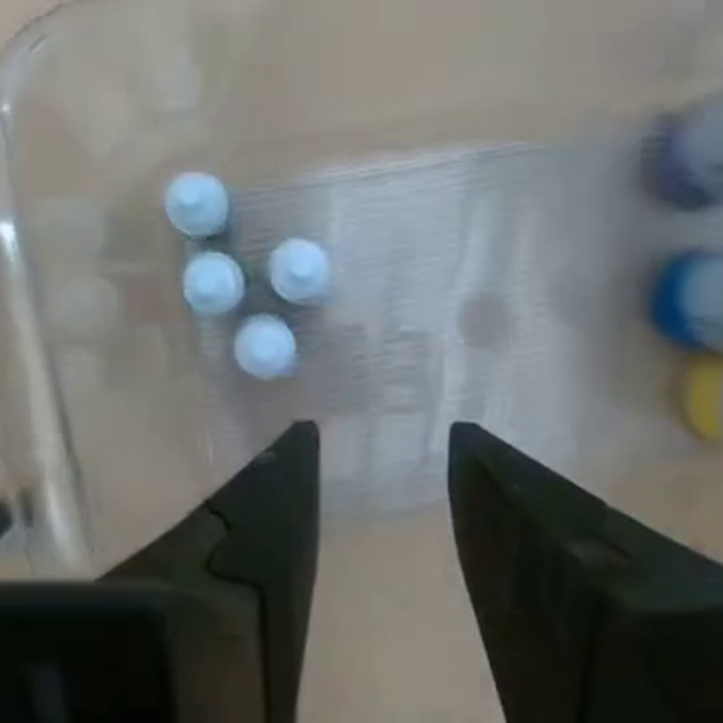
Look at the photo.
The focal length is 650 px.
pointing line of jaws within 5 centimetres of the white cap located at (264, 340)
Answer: Yes.
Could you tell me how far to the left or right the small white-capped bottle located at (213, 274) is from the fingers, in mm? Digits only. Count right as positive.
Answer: -39
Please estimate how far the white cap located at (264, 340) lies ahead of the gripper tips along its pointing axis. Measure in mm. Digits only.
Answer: 76
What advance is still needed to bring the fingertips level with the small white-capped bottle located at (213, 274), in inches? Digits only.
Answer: 3.1
